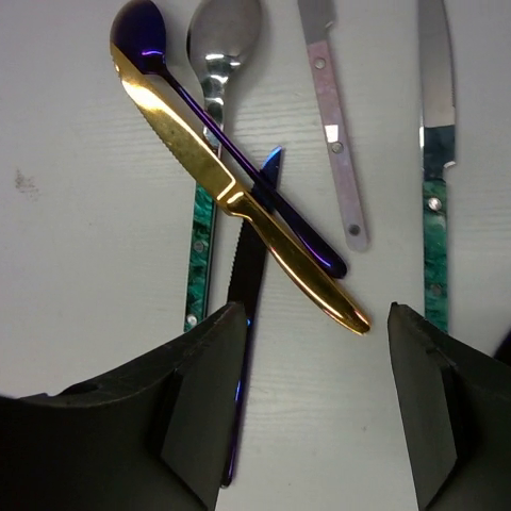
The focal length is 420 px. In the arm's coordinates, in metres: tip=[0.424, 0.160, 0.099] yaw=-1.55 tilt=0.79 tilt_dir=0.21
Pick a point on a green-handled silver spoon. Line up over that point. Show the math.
Green-handled silver spoon: pixel (224, 32)
Going straight down, the gripper lands at: (347, 276)
Error right in the image ≈ -0.066 m
Error up in the image ≈ 0.135 m
Image right, in the arm's axes = (cos(yaw), sin(yaw)) = (cos(-1.55), sin(-1.55)) = (0.021, -1.000)
Image up, in the arm's axes = (-sin(yaw), cos(yaw)) = (1.000, 0.021)
Move = error right × image right + error up × image up = -0.066 × (0.021, -1.000) + 0.135 × (1.000, 0.021) = (0.134, 0.069) m
Goal = tip + move = (0.424, 0.160) + (0.134, 0.069) = (0.558, 0.229) m
Length of the move = √(0.134² + 0.069²) = 0.151 m
Lined up to begin with (within 0.02 m)? 0.151 ≥ 0.02, so no
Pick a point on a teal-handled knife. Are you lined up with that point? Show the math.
Teal-handled knife: pixel (435, 213)
Going straight down, the gripper lands at: (347, 276)
Error right in the image ≈ 0.047 m
Error up in the image ≈ 0.035 m
Image right, in the arm's axes = (cos(yaw), sin(yaw)) = (cos(-1.55), sin(-1.55)) = (0.021, -1.000)
Image up, in the arm's axes = (-sin(yaw), cos(yaw)) = (1.000, 0.021)
Move = error right × image right + error up × image up = 0.047 × (0.021, -1.000) + 0.035 × (1.000, 0.021) = (0.036, -0.046) m
Goal = tip + move = (0.424, 0.160) + (0.036, -0.046) = (0.460, 0.114) m
Length of the move = √(0.036² + (-0.046)²) = 0.058 m
Lined up (within 0.02 m)? 0.058 ≥ 0.02, so no
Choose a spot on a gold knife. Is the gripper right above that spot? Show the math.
Gold knife: pixel (234, 196)
Going straight down, the gripper lands at: (347, 276)
Error right in the image ≈ -0.063 m
Error up in the image ≈ 0.046 m
Image right, in the arm's axes = (cos(yaw), sin(yaw)) = (cos(-1.55), sin(-1.55)) = (0.021, -1.000)
Image up, in the arm's axes = (-sin(yaw), cos(yaw)) = (1.000, 0.021)
Move = error right × image right + error up × image up = -0.063 × (0.021, -1.000) + 0.046 × (1.000, 0.021) = (0.045, 0.064) m
Goal = tip + move = (0.424, 0.160) + (0.045, 0.064) = (0.469, 0.224) m
Length of the move = √(0.045² + 0.064²) = 0.078 m
Lined up (within 0.02 m)? 0.078 ≥ 0.02, so no
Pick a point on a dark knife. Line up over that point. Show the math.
Dark knife: pixel (249, 272)
Going straight down, the gripper lands at: (347, 276)
Error right in the image ≈ -0.058 m
Error up in the image ≈ 0.002 m
Image right, in the arm's axes = (cos(yaw), sin(yaw)) = (cos(-1.55), sin(-1.55)) = (0.021, -1.000)
Image up, in the arm's axes = (-sin(yaw), cos(yaw)) = (1.000, 0.021)
Move = error right × image right + error up × image up = -0.058 × (0.021, -1.000) + 0.002 × (1.000, 0.021) = (0.001, 0.058) m
Goal = tip + move = (0.424, 0.160) + (0.001, 0.058) = (0.425, 0.218) m
Length of the move = √(0.001² + 0.058²) = 0.058 m
Lined up to begin with (within 0.02 m)? 0.058 ≥ 0.02, so no
